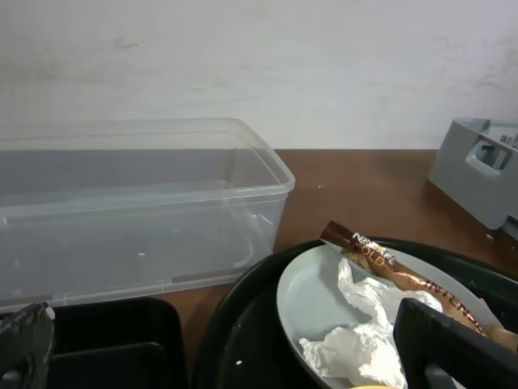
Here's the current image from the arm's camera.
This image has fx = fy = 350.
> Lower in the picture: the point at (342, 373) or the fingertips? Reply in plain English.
In the picture, the point at (342, 373) appears lower than the fingertips.
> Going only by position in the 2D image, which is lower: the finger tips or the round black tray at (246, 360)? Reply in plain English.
The round black tray at (246, 360) is lower in the 2D image.
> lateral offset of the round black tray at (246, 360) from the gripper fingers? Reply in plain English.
The lateral move that lines the hand up with the round black tray at (246, 360) is 1.6 cm right.
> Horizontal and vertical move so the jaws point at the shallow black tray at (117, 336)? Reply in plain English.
Getting the TCP in line with the shallow black tray at (117, 336) takes 8.5 cm left and 14.6 cm down.
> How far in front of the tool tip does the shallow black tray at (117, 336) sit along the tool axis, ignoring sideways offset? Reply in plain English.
The forward distance from the fingertips along the tool axis to the shallow black tray at (117, 336) is 12.5 cm.
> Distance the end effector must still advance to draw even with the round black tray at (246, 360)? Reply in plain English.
For the fingertips to be even with the round black tray at (246, 360), the arm must advance 11.7 cm.
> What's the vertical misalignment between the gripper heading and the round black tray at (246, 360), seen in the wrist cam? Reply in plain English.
In gripper coordinates, the vertical delta from the gripper's pointing axis to the round black tray at (246, 360) is 16.2 cm down.
